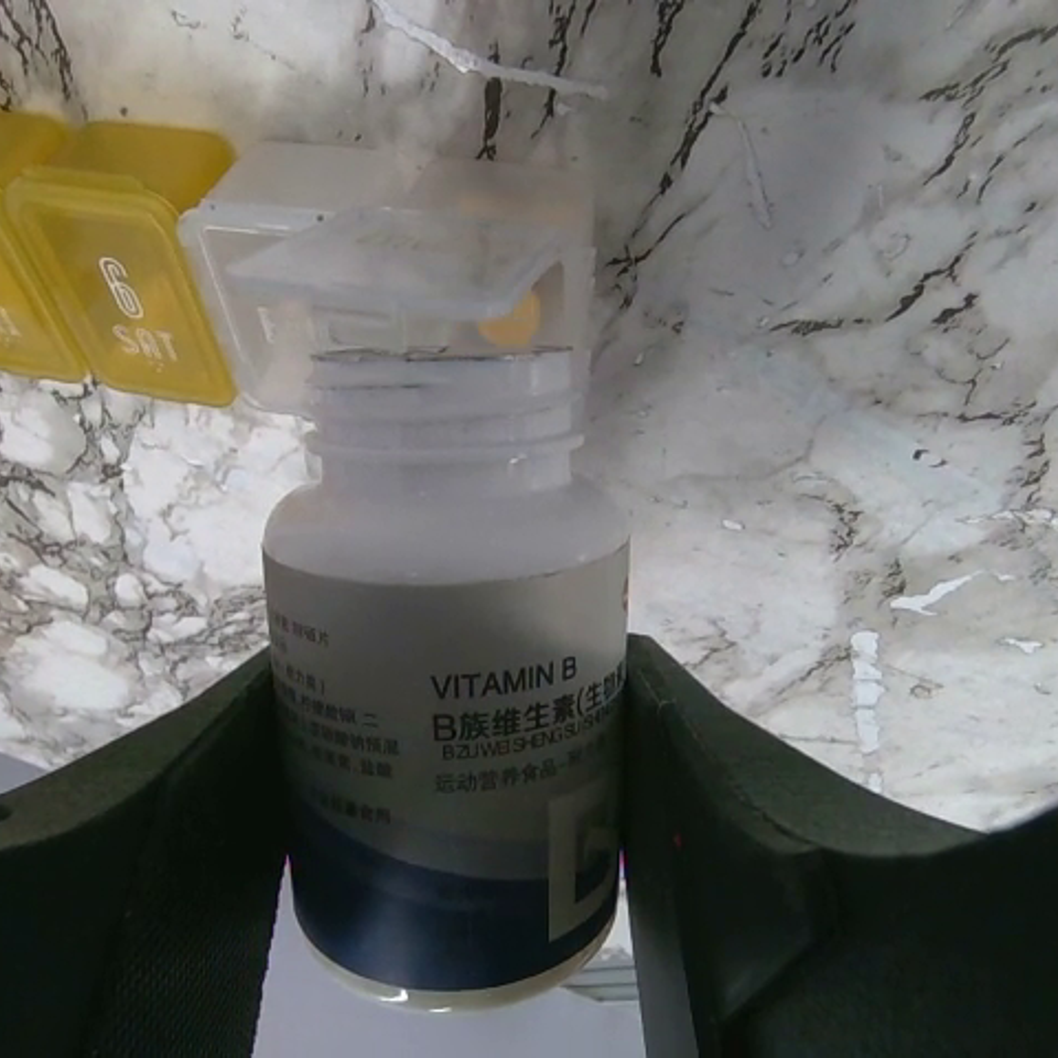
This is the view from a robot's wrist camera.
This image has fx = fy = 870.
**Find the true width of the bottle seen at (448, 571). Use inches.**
Around 1.8 inches across.

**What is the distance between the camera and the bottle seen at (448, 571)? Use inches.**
The bottle seen at (448, 571) sits about 3.9 inches away.

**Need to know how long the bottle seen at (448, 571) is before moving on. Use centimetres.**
Probably 8.3 centimetres.

